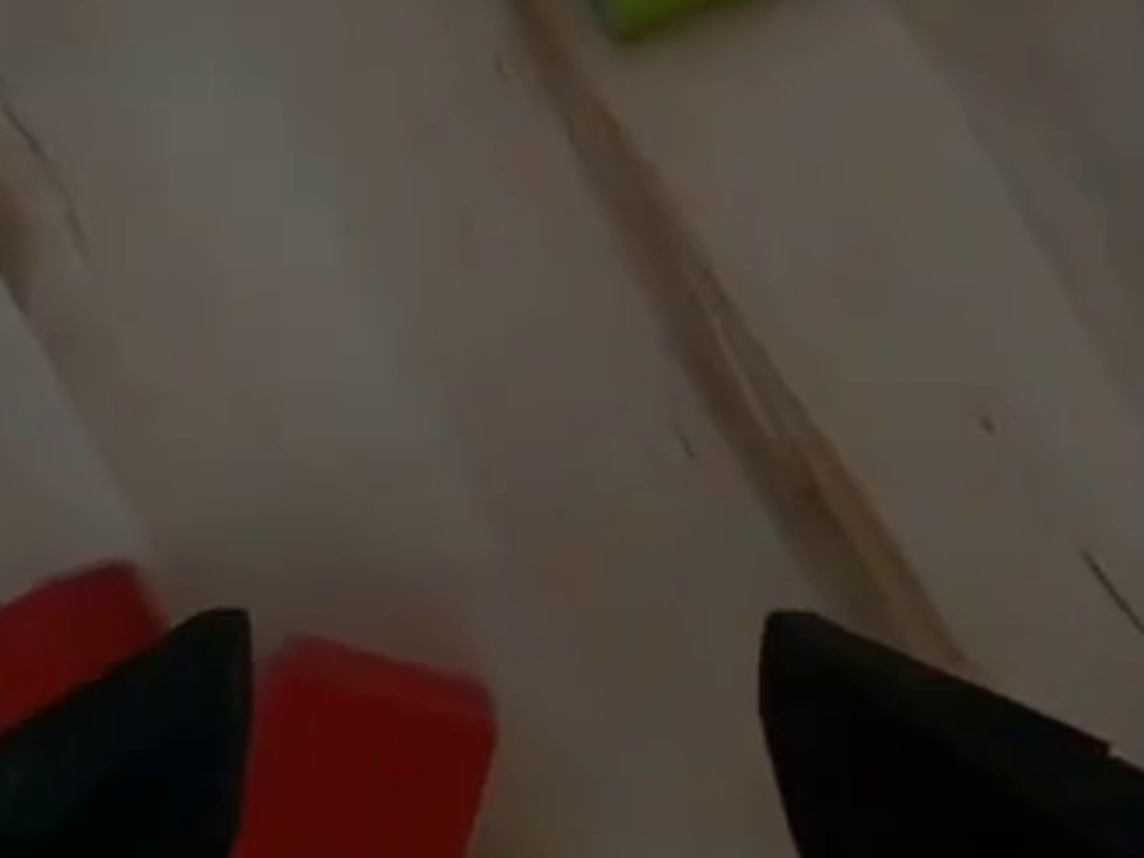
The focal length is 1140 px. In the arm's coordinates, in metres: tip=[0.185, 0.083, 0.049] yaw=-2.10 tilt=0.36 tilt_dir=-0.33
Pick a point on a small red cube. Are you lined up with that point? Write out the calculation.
Small red cube: pixel (369, 793)
Spot straight below the gripper: (507, 581)
Offset right in the picture ≈ -0.018 m
Offset up in the picture ≈ -0.023 m
Picture right, in the arm's axes = (cos(yaw), sin(yaw)) = (cos(-2.10), sin(-2.10)) = (-0.505, -0.863)
Picture up, in the arm's axes = (-sin(yaw), cos(yaw)) = (0.863, -0.505)
Move = offset right × picture right + offset up × picture up = -0.018 × (-0.505, -0.863) + (-0.023) × (0.863, -0.505) = (-0.011, 0.027) m
Target = tip + move = (0.185, 0.083) + (-0.011, 0.027) = (0.174, 0.110) m
Length of the move = √((-0.011)² + 0.027²) = 0.029 m
Lined up (within 0.02 m)? 0.029 ≥ 0.02, so no
